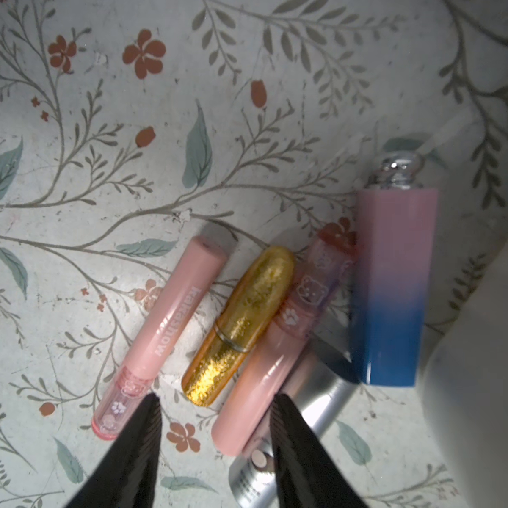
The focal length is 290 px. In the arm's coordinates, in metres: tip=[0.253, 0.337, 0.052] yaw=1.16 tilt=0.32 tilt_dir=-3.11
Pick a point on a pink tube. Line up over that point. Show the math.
Pink tube: at (173, 316)
Spot straight below the gripper: (231, 363)
Error right in the picture: about -0.025 m
Error up in the picture: about 0.018 m
Picture right, in the arm's axes = (cos(yaw), sin(yaw)) = (cos(1.16), sin(1.16)) = (0.399, 0.917)
Picture up, in the arm's axes = (-sin(yaw), cos(yaw)) = (-0.917, 0.399)
Move = error right * picture right + error up * picture up = -0.025 * (0.399, 0.917) + 0.018 * (-0.917, 0.399) = (-0.026, -0.016) m
Target = tip + move = (0.253, 0.337) + (-0.026, -0.016) = (0.227, 0.321) m
Length of the move = sqrt((-0.026)^2 + (-0.016)^2) = 0.031 m
Lined up before the move (within 0.02 m)? 0.031 >= 0.02, so no
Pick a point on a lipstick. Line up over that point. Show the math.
Lipstick: at (239, 325)
Spot straight below the gripper: (231, 363)
Error right in the picture: about 0.004 m
Error up in the picture: about 0.017 m
Picture right, in the arm's axes = (cos(yaw), sin(yaw)) = (cos(1.16), sin(1.16)) = (0.399, 0.917)
Picture up, in the arm's axes = (-sin(yaw), cos(yaw)) = (-0.917, 0.399)
Move = error right * picture right + error up * picture up = 0.004 * (0.399, 0.917) + 0.017 * (-0.917, 0.399) = (-0.014, 0.010) m
Target = tip + move = (0.253, 0.337) + (-0.014, 0.010) = (0.239, 0.347) m
Length of the move = sqrt((-0.014)^2 + 0.010^2) = 0.017 m
Lined up before the move (within 0.02 m)? 0.017 < 0.02, so yes
